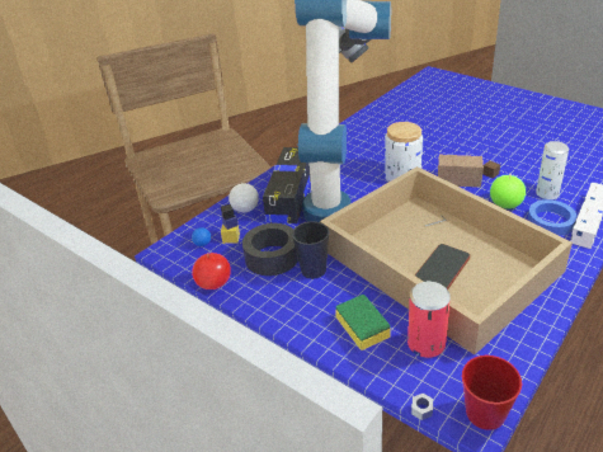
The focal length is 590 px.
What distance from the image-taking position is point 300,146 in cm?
121.2

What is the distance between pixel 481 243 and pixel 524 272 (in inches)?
4.61

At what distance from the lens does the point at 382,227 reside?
50.70 inches

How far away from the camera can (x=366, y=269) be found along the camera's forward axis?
1.147 metres

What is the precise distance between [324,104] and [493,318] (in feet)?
1.741

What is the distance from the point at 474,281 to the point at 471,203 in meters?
0.193

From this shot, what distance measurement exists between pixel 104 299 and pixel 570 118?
1522 millimetres

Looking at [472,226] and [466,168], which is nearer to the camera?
[472,226]

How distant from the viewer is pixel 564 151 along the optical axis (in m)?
1.245

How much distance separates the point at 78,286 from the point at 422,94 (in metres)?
1.491

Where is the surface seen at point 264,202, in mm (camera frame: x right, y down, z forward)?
(-80, -53, 1308)

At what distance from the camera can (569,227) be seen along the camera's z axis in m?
1.215

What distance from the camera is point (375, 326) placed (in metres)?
1.025

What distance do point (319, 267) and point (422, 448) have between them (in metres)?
0.855

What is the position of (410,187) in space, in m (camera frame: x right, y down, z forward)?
(0.254, -0.090, 1.342)

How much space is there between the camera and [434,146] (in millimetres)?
1559

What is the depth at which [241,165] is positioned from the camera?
216.6 cm

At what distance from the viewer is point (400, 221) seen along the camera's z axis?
1301 millimetres

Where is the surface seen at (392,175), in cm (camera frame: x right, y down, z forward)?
(22.1, -12.2, 140.2)
